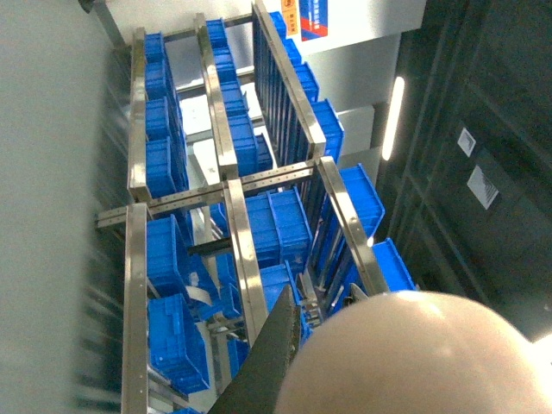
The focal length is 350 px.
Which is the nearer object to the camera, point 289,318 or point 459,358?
point 459,358

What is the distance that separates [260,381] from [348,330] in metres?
0.021

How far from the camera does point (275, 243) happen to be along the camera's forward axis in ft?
5.953

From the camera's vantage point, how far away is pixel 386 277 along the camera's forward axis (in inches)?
66.58

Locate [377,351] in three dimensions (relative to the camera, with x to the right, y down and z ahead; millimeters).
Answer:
(17, 26, 66)

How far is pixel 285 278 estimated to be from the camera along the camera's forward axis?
1680 millimetres

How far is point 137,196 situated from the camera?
2.084m

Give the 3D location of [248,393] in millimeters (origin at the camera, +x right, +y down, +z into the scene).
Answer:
(-7, 36, 69)

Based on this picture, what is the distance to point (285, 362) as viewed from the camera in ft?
0.241

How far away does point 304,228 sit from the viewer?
6.135 ft

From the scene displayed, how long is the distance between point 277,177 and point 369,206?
2.021 ft

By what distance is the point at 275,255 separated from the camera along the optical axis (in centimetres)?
187.7

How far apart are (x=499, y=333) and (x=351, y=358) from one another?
28 millimetres

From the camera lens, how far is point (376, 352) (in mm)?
66

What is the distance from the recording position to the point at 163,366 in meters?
1.598

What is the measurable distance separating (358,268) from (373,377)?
5.392 feet

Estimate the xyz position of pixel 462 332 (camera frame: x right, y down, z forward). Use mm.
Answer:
(33, 22, 65)

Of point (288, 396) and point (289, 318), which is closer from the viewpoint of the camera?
point (288, 396)

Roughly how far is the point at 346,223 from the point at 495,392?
5.747ft
